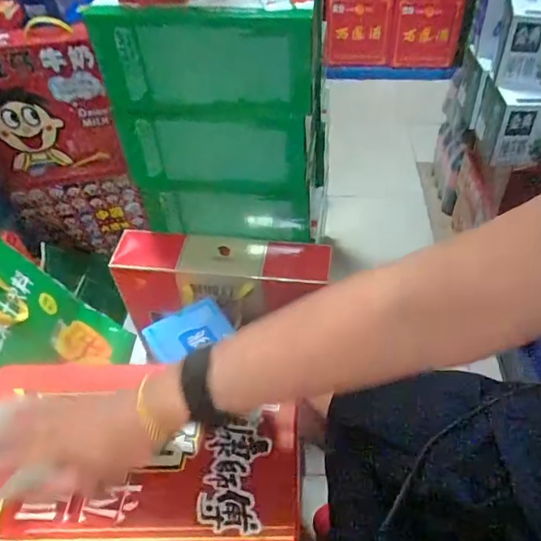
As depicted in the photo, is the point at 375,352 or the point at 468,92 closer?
the point at 375,352

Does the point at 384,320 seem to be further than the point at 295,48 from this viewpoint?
No

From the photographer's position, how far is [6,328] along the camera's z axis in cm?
88.1

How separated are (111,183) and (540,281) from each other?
107.0 centimetres

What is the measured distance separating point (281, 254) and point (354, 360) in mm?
764

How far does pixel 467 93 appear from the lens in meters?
1.25

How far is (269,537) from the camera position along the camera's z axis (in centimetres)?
38.7

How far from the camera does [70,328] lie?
3.372ft

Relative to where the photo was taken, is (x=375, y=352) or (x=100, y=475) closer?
(x=375, y=352)

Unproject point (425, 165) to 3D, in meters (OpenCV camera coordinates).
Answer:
(0.598, -0.400, 1.844)

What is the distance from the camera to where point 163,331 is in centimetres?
86.5

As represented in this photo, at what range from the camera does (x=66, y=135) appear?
1110 mm

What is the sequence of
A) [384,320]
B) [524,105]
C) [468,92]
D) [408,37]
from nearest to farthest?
[384,320] → [524,105] → [468,92] → [408,37]

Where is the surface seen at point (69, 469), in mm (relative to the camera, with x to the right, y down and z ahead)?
(-166, 166, 412)

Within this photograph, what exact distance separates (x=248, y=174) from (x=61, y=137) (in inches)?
16.93

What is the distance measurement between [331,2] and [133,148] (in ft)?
4.20

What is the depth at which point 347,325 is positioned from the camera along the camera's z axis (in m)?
0.34

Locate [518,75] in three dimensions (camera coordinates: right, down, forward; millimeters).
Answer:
(510, -400, 976)

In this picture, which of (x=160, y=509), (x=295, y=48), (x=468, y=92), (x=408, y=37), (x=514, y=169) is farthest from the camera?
(x=408, y=37)

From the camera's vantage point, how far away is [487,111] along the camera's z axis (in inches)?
45.59

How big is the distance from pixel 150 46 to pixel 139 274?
0.44m

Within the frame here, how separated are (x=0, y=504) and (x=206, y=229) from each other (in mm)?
769

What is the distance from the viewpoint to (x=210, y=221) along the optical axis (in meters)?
1.11
